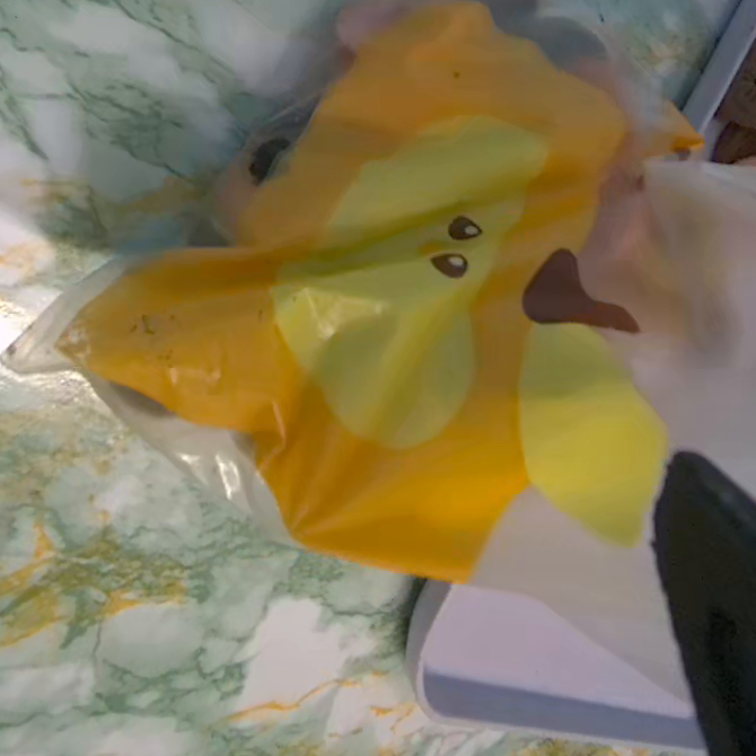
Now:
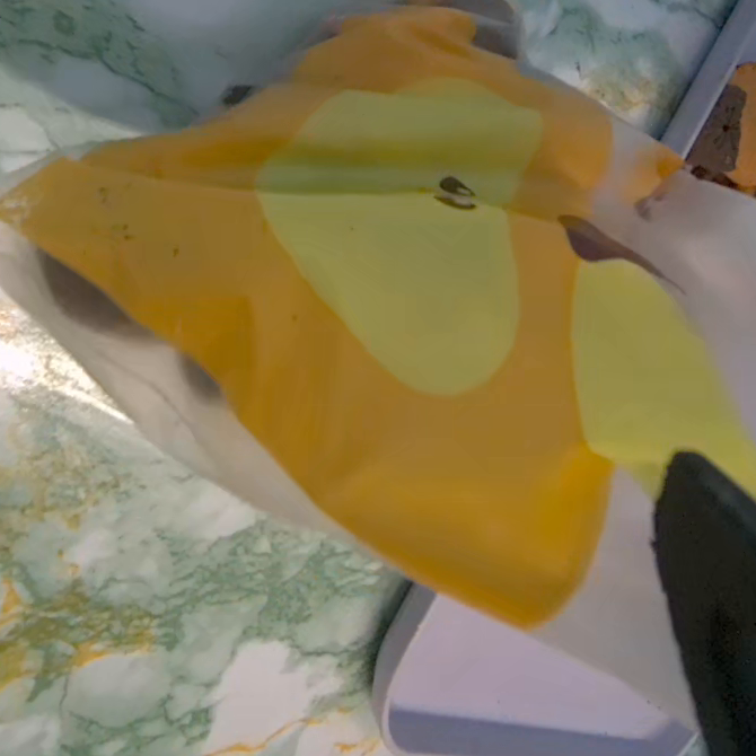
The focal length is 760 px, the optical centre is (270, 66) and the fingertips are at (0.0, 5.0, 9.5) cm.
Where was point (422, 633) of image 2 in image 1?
[452, 599]
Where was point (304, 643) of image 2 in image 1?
[336, 602]
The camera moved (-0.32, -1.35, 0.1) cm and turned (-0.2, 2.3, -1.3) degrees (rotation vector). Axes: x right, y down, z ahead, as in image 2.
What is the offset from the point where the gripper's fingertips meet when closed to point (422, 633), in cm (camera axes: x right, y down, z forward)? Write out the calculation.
Same point in image 1: (452, 599)
Lens distortion: small
Without the rotation = (452, 599) rotated by (0.2, -2.3, 1.3) degrees = (408, 594)
Disparity in y = 594 - 633 = -39 px
Pixels from centre = 594 - 66 = 528 px
Depth = (focal length * move down - pixels from centre * move ahead) / disparity = (760 * (-1.35) - 528 * 0.1) / (-39) = (-1026 - 52.8) / (-39) = -1078.8 / (-39) = 27.7 cm
Right of the camera: about 5.5 cm
Down from the camera: about 19.4 cm
Offset = (right, down, depth) - fingertips = (5.5, 19.4, 27.7) - (0.0, 5.0, 9.5) = (5.5, 14.4, 18.2) cm
Between the fingers? no
